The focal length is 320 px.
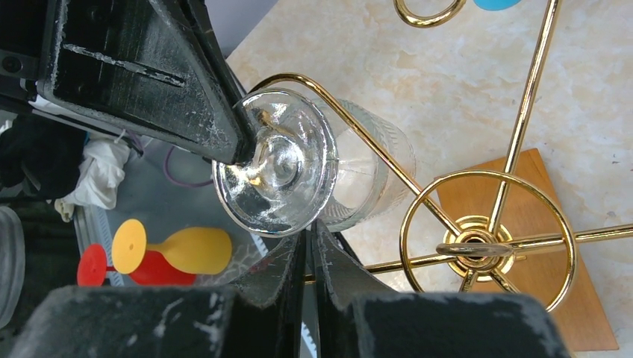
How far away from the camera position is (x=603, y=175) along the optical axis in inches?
13.90

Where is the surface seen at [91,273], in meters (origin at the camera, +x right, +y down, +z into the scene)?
(-0.322, 0.132, 0.457)

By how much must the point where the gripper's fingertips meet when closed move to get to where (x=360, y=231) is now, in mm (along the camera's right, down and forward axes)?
(69, 54, 326)

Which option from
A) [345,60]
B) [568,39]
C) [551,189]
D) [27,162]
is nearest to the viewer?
[551,189]

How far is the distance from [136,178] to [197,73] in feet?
2.455

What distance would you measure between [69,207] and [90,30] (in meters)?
0.877

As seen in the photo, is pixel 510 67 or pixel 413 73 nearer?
pixel 510 67

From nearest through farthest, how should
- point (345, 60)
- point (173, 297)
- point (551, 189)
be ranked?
point (173, 297), point (551, 189), point (345, 60)

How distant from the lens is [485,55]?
44.2 centimetres

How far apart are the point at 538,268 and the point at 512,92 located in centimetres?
22.2

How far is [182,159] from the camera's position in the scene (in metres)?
0.693

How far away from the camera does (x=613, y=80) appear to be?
0.368 metres

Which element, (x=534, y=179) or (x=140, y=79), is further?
(x=534, y=179)

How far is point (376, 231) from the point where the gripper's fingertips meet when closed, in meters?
0.331

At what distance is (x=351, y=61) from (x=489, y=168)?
0.285 meters

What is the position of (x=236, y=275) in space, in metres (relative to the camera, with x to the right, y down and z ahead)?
(-0.139, 0.163, 0.557)

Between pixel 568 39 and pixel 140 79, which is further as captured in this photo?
pixel 568 39

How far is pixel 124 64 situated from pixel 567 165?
443mm

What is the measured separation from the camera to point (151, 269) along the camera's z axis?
0.449m

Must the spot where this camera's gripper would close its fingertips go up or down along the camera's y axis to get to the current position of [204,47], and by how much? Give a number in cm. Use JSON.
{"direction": "up", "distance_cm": 7.7}

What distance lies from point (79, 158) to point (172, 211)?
251mm

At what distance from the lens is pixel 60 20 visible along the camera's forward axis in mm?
116

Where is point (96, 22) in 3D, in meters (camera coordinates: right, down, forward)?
(-0.083, -0.060, 0.121)

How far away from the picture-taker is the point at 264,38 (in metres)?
0.660

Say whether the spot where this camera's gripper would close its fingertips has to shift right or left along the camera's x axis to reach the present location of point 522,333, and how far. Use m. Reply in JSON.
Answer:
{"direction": "right", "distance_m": 0.024}

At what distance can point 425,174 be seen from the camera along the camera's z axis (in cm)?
44.7

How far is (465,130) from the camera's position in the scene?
1.425 ft
